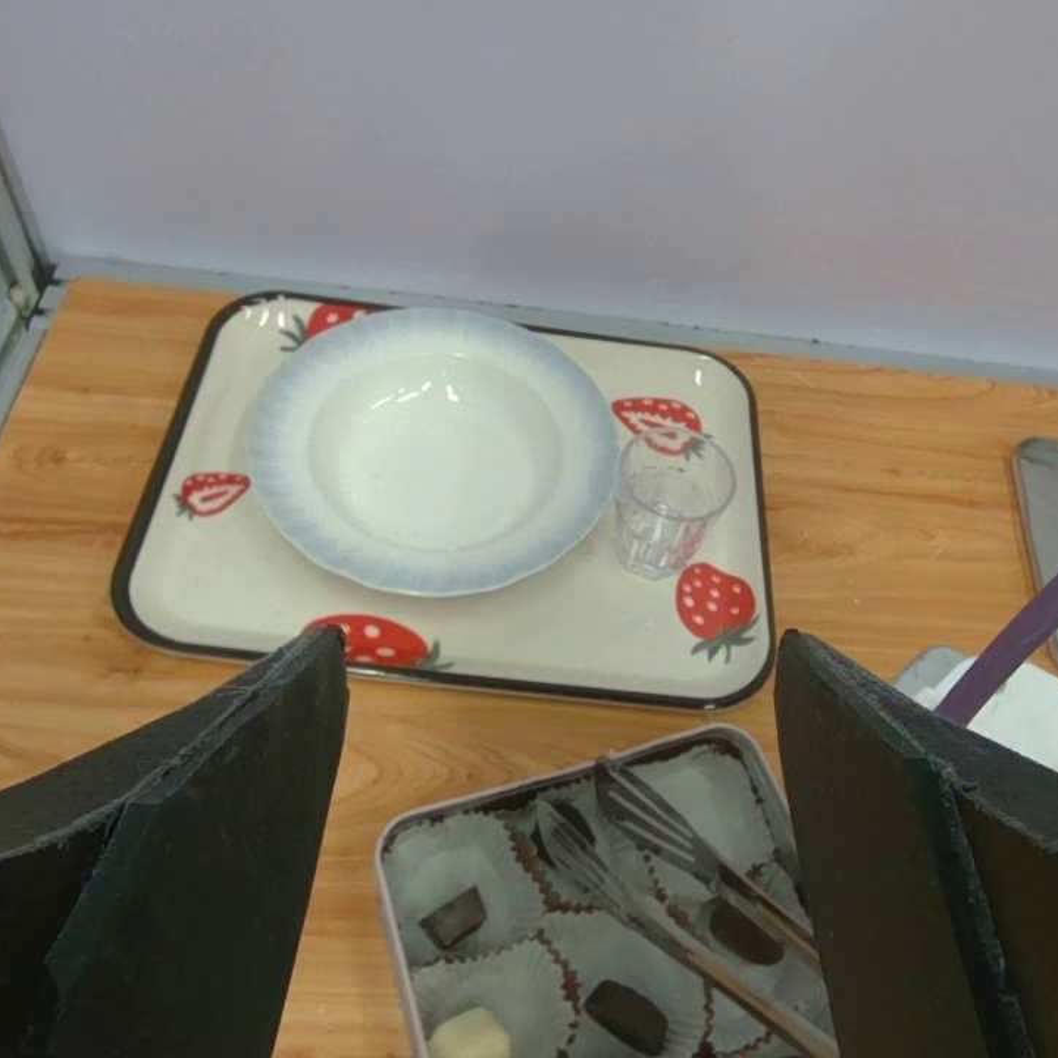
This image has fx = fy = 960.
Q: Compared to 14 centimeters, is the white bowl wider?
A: yep
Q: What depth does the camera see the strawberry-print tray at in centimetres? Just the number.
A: 53.0
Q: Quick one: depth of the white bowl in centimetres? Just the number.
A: 58.1
